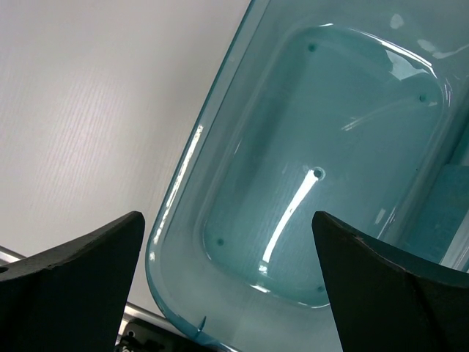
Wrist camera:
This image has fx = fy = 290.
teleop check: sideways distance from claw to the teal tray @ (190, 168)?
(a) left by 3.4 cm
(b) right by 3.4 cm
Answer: (a)
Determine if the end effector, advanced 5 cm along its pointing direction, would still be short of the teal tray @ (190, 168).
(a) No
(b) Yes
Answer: (b)
